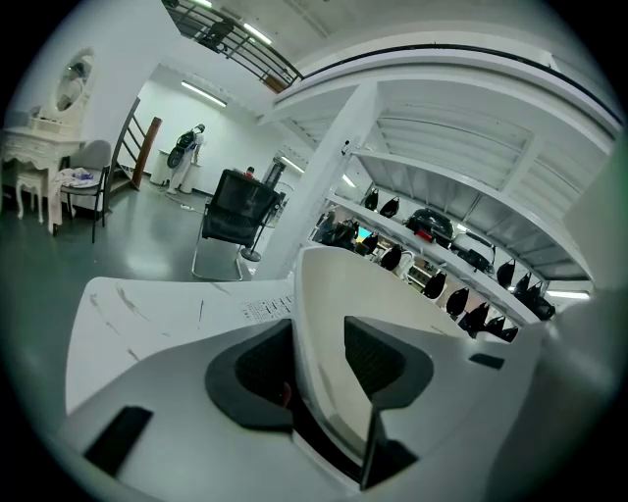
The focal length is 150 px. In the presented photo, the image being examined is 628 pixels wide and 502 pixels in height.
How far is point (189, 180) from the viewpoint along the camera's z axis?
2.790 m

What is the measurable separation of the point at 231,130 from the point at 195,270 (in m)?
3.640

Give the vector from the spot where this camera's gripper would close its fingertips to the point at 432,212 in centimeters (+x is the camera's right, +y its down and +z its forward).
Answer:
(69.7, -27.8, 63.7)

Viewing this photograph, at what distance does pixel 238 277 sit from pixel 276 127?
13.238 feet

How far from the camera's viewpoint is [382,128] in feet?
5.971

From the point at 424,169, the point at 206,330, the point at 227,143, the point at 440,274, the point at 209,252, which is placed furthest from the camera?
the point at 227,143

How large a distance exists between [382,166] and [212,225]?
1.497 m

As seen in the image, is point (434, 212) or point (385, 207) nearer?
point (434, 212)

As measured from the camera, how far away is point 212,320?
17.0 centimetres

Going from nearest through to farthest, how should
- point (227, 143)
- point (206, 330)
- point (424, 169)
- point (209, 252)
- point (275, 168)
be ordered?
point (206, 330) → point (424, 169) → point (209, 252) → point (227, 143) → point (275, 168)

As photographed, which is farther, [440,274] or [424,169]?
[440,274]

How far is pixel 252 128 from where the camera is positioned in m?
3.043

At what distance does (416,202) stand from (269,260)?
4.989 feet

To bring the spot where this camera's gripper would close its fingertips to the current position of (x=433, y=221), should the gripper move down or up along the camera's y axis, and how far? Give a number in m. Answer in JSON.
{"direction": "up", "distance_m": 0.214}

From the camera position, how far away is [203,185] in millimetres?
3085

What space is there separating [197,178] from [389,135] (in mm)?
4238

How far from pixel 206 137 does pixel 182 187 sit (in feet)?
4.434

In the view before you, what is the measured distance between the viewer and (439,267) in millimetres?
988

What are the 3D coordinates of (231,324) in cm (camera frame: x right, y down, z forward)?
(-10.8, 9.6, 16.4)

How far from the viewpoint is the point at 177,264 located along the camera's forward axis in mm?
1162

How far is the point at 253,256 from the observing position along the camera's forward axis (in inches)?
90.25

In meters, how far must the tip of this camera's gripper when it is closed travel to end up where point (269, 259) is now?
1.313

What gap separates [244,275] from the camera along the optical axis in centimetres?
161.1

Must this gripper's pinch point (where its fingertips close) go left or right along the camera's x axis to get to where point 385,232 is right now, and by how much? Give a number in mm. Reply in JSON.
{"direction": "right", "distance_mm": 676}

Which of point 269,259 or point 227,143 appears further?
point 227,143

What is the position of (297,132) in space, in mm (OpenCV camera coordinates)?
(-416, -2754, 2952)

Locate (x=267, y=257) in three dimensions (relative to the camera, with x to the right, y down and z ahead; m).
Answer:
(-0.455, 0.075, 1.362)
